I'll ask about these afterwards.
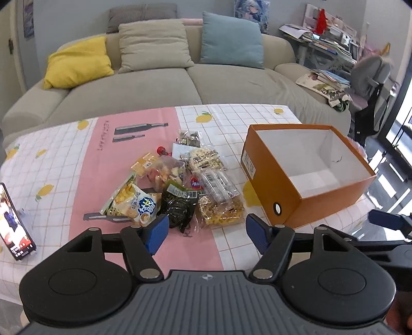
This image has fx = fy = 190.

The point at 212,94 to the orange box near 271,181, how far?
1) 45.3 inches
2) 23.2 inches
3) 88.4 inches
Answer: 2)
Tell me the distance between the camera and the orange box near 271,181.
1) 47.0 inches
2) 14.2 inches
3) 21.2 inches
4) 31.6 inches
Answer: 2)
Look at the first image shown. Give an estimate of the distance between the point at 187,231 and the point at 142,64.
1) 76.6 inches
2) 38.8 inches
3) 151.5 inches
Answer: 2)
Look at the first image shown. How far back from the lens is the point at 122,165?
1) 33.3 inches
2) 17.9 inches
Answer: 2)
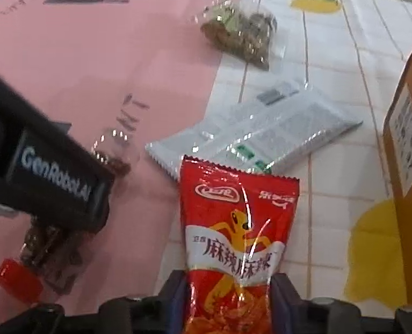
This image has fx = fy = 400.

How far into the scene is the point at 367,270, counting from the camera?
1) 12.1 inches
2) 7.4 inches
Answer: 2)
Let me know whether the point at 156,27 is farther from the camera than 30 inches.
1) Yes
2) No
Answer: 2)
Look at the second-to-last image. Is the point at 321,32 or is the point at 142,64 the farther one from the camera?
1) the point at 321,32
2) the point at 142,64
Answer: 1)
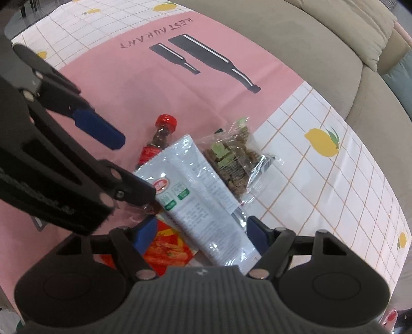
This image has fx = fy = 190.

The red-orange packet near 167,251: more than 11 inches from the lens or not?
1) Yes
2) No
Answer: 2)
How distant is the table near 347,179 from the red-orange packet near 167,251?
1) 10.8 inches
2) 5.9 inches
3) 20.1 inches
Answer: 1)
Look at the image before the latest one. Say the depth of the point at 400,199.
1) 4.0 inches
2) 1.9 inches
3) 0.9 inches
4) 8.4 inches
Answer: 4)
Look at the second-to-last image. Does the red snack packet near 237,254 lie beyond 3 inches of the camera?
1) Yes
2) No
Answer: 1)
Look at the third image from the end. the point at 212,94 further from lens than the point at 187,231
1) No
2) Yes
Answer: 2)
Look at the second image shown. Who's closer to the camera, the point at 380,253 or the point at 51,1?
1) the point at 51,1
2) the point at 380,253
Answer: 2)
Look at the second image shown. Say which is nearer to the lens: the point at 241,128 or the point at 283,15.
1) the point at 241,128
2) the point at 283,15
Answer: 1)
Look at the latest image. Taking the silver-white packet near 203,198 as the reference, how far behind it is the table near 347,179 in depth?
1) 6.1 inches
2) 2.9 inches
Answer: 2)
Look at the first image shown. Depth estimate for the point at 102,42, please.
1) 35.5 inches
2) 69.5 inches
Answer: 1)
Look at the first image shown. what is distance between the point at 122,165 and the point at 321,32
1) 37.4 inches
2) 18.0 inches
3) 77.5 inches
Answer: 3)
